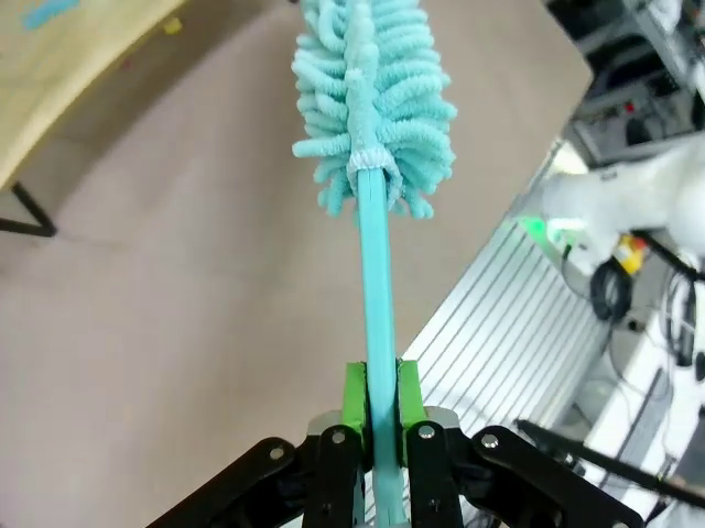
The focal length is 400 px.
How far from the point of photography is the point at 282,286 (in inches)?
16.99

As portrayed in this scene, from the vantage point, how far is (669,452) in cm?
78.2

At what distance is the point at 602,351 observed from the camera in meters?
0.818

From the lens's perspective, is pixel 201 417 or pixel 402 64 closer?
pixel 402 64

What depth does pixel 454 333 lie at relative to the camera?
67.4cm

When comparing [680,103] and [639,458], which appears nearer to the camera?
[639,458]

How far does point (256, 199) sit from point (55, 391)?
0.322m

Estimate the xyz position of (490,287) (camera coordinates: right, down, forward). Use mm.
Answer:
(239, 30, 696)

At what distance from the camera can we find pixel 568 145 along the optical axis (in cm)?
75.3

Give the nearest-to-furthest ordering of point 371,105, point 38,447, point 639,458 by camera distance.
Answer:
1. point 371,105
2. point 38,447
3. point 639,458

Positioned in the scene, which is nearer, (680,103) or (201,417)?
(201,417)

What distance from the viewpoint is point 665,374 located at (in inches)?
29.54

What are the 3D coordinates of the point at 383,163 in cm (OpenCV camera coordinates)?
(0.8, -3.5, 12.7)

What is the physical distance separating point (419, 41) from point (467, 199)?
39.8cm

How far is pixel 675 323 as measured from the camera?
2.454 ft

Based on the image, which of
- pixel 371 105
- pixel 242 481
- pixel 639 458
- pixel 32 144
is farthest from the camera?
pixel 639 458

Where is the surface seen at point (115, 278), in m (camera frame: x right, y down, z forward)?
(-0.257, 0.008, 0.370)

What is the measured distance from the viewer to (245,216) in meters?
0.416

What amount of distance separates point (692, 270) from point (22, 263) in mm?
1029

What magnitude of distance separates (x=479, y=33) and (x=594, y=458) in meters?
0.639

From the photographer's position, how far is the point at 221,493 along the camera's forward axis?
0.267 ft

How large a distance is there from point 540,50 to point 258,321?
61.9cm

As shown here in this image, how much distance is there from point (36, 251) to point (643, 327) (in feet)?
3.617
